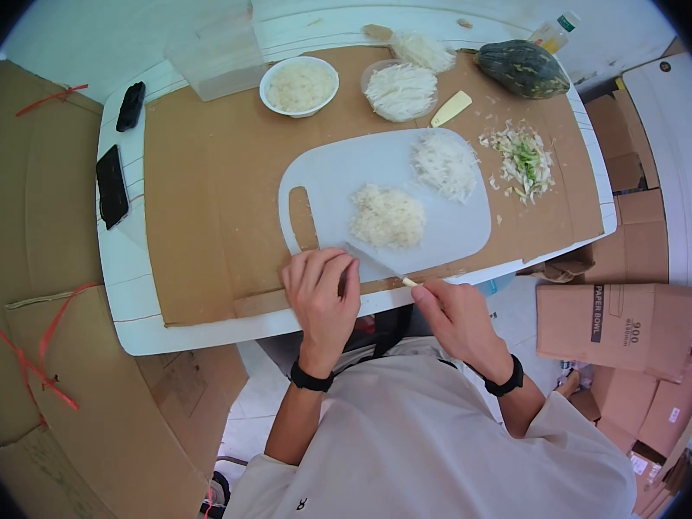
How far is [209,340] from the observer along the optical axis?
1.190ft

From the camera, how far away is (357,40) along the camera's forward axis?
0.36 meters

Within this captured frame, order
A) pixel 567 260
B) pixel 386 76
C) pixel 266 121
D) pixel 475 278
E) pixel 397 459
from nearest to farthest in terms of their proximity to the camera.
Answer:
pixel 397 459 < pixel 386 76 < pixel 266 121 < pixel 475 278 < pixel 567 260

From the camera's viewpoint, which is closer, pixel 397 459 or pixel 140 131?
pixel 397 459

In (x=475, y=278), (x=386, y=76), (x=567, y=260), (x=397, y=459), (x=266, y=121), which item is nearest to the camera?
(x=397, y=459)

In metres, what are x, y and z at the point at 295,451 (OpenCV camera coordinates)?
(-0.074, 0.282, 0.312)

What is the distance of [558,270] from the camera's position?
788mm

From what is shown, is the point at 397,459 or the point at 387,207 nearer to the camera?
the point at 397,459

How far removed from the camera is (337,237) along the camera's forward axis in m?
0.37

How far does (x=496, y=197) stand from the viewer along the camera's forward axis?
1.262 ft

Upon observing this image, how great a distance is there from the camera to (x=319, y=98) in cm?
32.0

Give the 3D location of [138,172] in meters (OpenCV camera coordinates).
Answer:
(-0.367, -0.158, 0.346)

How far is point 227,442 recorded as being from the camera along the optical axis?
41.44 inches

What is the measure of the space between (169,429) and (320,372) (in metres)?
0.40

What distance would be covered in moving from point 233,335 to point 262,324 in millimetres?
51

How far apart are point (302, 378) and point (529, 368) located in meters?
1.40

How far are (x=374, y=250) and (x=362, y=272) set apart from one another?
3.6 centimetres

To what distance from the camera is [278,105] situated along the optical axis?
328 millimetres

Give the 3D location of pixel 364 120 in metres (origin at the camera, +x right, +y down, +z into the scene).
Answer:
(0.029, -0.216, 0.371)

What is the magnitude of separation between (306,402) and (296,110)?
0.41 metres

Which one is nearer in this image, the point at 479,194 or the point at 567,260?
the point at 479,194

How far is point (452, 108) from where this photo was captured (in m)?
0.37

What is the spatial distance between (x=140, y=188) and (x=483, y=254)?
0.59 metres
